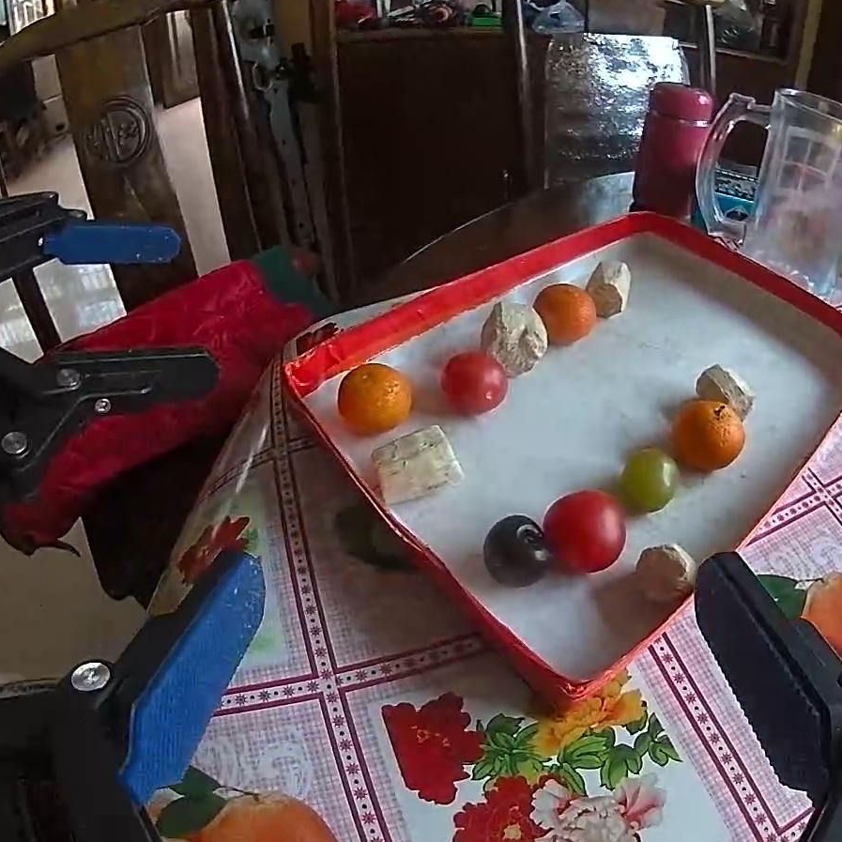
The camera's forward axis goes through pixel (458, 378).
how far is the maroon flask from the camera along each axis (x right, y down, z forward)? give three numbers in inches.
(7.5, -9.8, 19.8)

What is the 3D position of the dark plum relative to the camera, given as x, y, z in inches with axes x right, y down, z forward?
(0.6, 2.3, 8.2)

